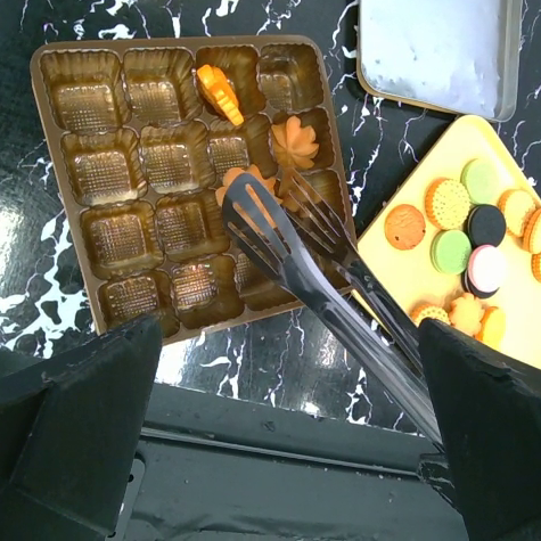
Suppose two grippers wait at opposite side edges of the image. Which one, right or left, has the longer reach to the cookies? left
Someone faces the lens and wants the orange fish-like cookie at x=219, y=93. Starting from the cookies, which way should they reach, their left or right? right
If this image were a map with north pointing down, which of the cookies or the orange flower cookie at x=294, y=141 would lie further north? the cookies
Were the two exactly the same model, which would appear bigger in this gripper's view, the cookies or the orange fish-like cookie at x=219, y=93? the orange fish-like cookie
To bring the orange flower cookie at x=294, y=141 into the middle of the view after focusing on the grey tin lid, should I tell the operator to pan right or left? left
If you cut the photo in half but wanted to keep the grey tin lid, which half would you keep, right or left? right
